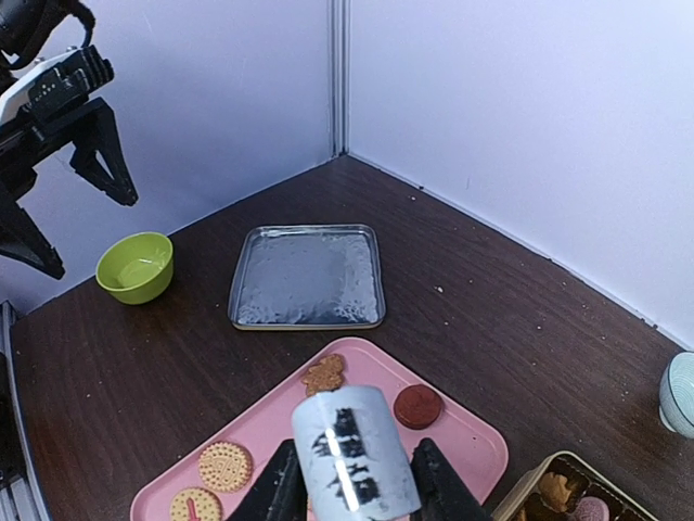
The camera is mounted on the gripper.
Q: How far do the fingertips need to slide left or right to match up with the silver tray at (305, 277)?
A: left by 6.4 cm
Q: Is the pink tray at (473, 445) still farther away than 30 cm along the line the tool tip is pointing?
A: no
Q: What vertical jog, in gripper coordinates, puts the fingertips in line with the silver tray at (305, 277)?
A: down by 12.5 cm
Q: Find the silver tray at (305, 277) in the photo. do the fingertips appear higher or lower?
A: lower
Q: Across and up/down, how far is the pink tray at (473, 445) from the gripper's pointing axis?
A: right by 11.3 cm, then down by 19.8 cm
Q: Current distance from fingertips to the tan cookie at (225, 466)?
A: 25.5 cm
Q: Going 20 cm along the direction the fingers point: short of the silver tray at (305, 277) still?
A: yes
